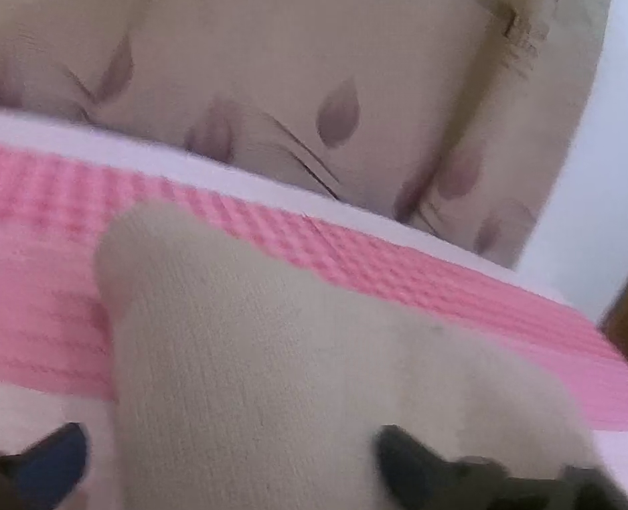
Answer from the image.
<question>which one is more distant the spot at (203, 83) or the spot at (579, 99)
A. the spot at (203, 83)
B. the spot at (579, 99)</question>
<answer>B.</answer>
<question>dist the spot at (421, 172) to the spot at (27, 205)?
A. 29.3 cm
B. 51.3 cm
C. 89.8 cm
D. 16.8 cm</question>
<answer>B.</answer>
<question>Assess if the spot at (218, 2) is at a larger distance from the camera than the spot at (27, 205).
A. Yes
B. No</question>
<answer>A.</answer>
